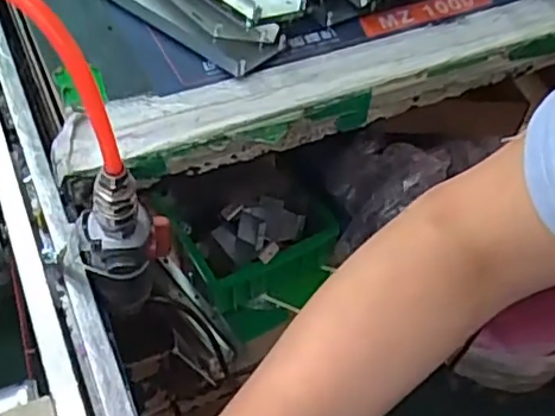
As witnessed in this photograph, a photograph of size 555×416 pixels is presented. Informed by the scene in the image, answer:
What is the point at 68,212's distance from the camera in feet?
1.572

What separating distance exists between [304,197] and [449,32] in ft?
1.050

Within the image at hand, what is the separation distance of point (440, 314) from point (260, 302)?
20.70 inches

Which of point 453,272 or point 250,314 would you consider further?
point 250,314

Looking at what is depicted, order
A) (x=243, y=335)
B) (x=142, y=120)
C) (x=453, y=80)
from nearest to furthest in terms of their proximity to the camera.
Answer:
(x=142, y=120) < (x=453, y=80) < (x=243, y=335)

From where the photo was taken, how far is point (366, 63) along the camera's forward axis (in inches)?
21.82

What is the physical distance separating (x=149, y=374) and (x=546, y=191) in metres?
0.503

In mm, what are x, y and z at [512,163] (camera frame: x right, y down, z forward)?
(108, -21, 324)

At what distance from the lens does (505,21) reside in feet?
1.977

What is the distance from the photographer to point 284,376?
13.26 inches

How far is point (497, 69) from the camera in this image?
58.8 centimetres

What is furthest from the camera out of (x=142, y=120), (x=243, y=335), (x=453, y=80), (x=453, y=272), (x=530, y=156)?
(x=243, y=335)

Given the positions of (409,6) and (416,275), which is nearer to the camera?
(416,275)

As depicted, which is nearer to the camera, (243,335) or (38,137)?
(38,137)

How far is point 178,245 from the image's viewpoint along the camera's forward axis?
33.36 inches

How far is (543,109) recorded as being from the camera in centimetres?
31.2

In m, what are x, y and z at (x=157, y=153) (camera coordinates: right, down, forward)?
(-0.085, -0.038, 0.490)

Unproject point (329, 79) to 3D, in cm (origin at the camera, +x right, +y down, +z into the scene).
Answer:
(4.0, -10.0, 54.2)

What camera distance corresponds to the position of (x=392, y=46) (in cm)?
57.1

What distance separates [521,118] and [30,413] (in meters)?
0.759

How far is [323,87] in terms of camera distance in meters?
0.535

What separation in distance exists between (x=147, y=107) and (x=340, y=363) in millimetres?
261

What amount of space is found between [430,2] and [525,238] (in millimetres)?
346
